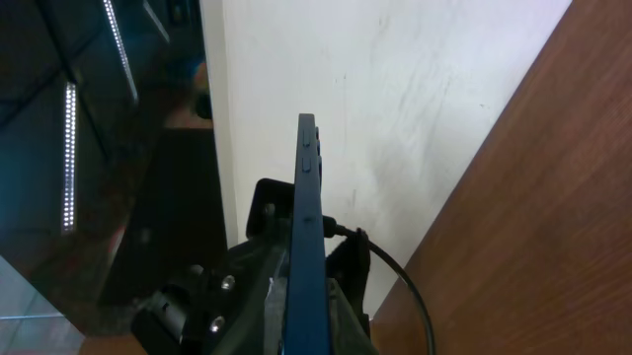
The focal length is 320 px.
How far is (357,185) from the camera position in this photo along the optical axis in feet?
1.71

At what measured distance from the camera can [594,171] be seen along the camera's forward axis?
12.30 inches

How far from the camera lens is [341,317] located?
0.07m

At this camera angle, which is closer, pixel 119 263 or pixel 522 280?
pixel 522 280

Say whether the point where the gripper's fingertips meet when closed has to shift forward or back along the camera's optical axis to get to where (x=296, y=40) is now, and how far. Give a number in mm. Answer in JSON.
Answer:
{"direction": "forward", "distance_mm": 254}

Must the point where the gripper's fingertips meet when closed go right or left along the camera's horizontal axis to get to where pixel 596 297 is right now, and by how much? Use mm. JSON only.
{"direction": "right", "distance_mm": 276}

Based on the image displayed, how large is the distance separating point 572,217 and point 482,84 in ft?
0.61

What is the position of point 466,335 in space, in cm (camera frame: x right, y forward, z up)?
(24.3, 50.3, -25.3)

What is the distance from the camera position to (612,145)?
29.8cm

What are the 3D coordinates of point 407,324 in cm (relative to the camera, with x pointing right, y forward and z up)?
(20.9, 70.8, -33.0)

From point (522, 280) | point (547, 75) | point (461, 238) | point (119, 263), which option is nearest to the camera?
point (547, 75)

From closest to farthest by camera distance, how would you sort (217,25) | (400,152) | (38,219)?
(217,25), (400,152), (38,219)

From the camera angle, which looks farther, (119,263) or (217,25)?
(119,263)

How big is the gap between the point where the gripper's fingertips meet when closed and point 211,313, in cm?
9.7

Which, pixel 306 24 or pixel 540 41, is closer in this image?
pixel 306 24

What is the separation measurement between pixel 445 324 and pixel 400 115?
385 mm

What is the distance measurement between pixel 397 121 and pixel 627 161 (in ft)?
0.77

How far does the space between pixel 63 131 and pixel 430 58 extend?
83.6cm

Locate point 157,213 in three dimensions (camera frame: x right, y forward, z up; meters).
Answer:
(-0.444, 0.910, -0.106)

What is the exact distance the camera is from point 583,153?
1.067ft

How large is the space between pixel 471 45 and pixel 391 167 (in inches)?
7.81

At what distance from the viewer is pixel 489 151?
0.46 meters

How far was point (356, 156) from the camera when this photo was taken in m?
0.47

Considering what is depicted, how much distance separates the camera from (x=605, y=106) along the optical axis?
0.999 ft

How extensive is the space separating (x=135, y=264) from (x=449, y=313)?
914mm

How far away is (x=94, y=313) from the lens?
1.10 m

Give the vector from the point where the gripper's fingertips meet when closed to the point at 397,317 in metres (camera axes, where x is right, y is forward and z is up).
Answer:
(0.201, 0.667, -0.302)
